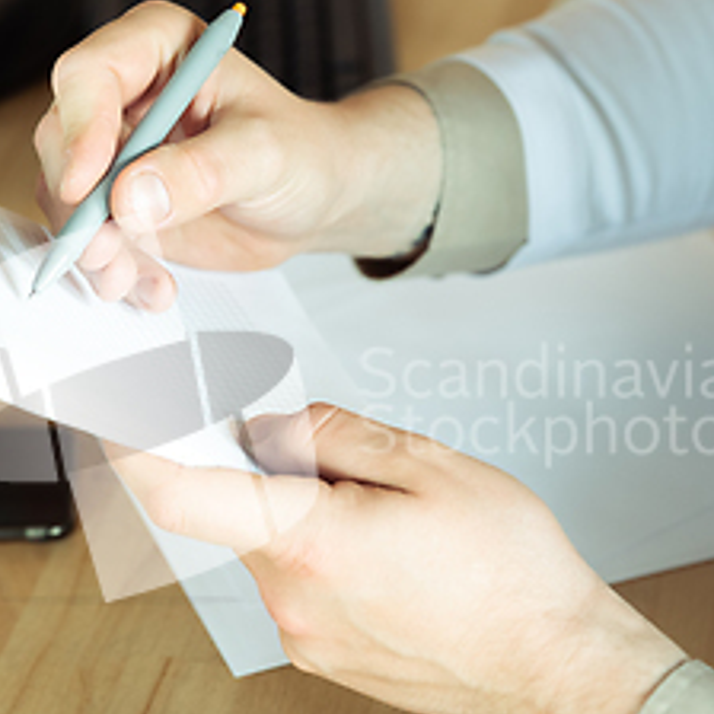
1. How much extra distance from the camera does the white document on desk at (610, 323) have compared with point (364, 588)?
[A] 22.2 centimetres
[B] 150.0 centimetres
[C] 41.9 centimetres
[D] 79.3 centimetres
A
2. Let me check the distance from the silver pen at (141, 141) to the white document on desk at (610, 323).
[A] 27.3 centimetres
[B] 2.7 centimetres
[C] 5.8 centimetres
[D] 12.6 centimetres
A
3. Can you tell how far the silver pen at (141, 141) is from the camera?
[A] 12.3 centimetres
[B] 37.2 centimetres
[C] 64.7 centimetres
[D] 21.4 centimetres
C
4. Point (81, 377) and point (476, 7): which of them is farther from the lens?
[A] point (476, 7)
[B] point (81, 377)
A
